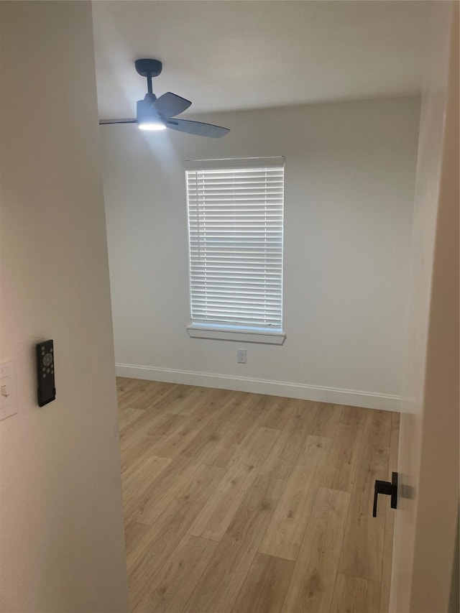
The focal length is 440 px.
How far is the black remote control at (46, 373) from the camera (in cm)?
117.6
